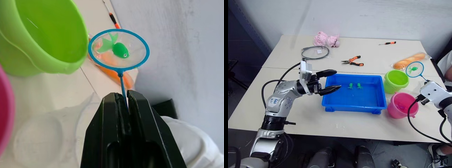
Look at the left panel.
Between the green fish at [120, 50] and the spot at [191, 54], the object deeper in the scene is the spot at [191, 54].
Ranking the spot at [187, 73] and the spot at [42, 106] by depth, the farther comes out as the spot at [187, 73].
The spot at [123, 16] has a depth from the camera of 24.7in.
A string stretched from the spot at [191, 54] to the spot at [59, 15] would measure 25.9in.
In this image, the depth of the spot at [59, 15] is roughly 8.0in.
The image puts the spot at [58, 6] at a depth of 7.7in.
